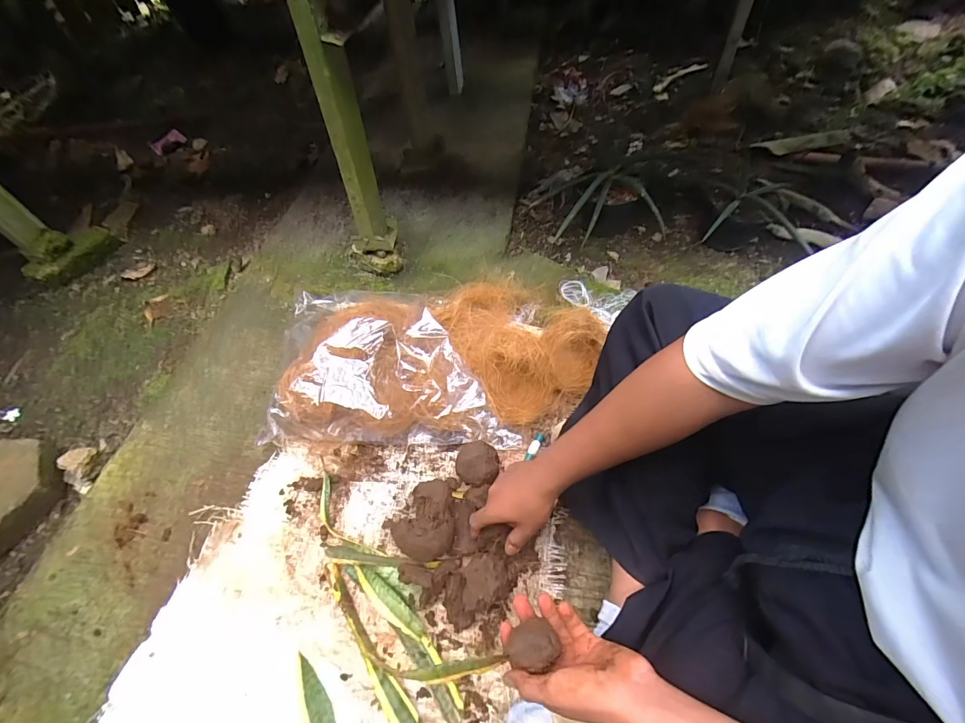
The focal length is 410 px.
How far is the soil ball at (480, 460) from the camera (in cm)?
65.0
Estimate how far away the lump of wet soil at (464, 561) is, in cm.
58.2
